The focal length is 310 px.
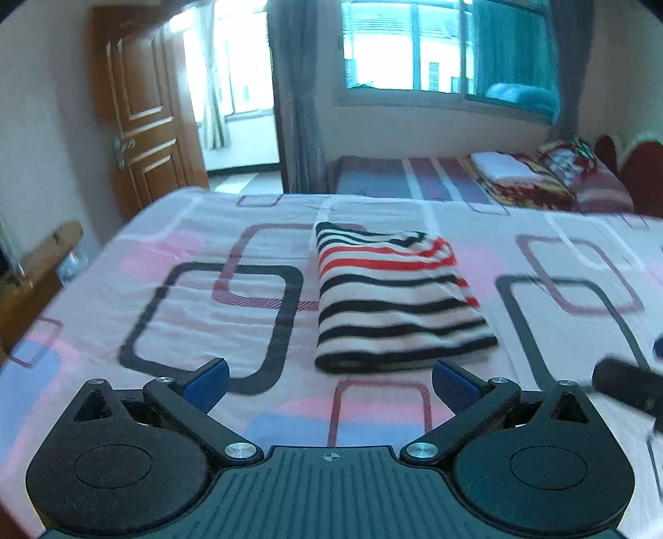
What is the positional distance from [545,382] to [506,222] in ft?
1.410

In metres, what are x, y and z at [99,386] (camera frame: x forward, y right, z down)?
(0.075, -0.075, 0.032)

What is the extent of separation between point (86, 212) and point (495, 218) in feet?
6.325

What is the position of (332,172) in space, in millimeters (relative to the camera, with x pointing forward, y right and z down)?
(1932, -6, -754)

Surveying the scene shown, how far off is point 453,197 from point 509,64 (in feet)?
8.477

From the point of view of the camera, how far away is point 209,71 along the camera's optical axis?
107.67 inches

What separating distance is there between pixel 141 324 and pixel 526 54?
4009mm

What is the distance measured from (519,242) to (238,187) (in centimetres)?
308.0

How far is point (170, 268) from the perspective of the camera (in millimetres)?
509

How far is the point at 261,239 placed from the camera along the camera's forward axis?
580 millimetres

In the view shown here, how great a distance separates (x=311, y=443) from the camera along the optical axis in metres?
0.279

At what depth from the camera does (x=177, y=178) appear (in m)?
1.921

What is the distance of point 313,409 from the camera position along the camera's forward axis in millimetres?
311

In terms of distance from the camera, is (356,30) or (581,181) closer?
(581,181)

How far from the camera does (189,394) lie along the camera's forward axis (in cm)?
9.7

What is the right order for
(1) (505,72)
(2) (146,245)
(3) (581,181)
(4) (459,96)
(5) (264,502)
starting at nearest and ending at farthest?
(5) (264,502)
(2) (146,245)
(3) (581,181)
(4) (459,96)
(1) (505,72)

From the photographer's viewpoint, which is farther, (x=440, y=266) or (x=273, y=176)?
(x=273, y=176)

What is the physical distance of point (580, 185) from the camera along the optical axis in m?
1.234

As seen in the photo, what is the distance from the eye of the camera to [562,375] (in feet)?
0.993

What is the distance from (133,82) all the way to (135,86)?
0.103 feet

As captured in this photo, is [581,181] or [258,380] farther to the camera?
[581,181]

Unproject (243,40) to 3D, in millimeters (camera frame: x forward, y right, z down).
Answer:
(2616, -1032, -2842)

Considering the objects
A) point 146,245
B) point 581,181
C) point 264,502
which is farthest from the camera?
point 581,181
